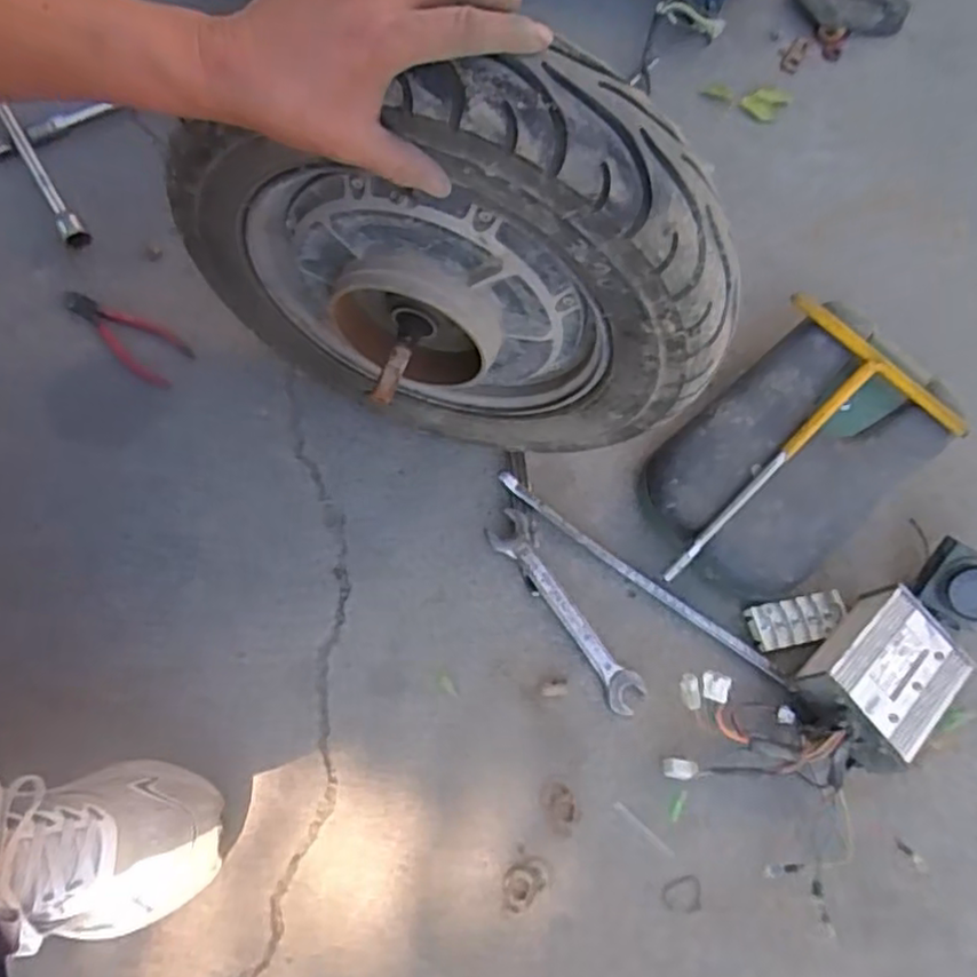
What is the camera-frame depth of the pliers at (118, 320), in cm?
73.8
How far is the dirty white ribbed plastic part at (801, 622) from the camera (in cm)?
63.9
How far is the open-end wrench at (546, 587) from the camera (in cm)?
63.7
